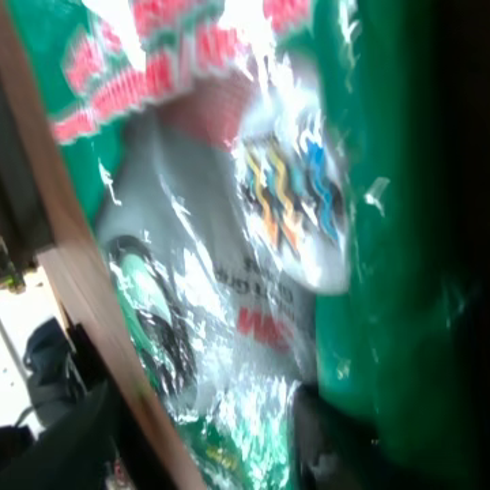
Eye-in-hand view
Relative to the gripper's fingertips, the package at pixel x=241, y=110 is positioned 0.7 cm to the right, 6.0 cm up and 0.7 cm forward.
